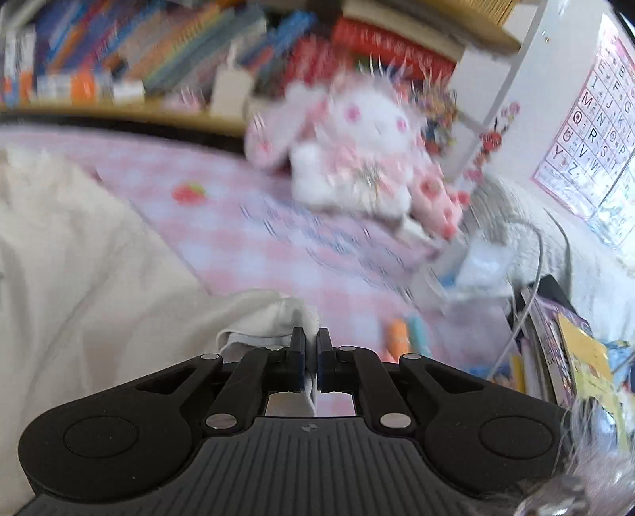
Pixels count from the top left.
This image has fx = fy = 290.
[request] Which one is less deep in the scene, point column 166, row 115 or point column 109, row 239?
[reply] point column 109, row 239
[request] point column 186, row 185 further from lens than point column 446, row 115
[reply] no
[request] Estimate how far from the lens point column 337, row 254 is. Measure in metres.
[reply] 0.308 meters
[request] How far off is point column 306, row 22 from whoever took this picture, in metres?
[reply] 0.323 meters
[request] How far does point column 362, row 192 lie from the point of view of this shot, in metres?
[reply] 0.324 meters
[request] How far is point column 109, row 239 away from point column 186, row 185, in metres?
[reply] 0.148 meters
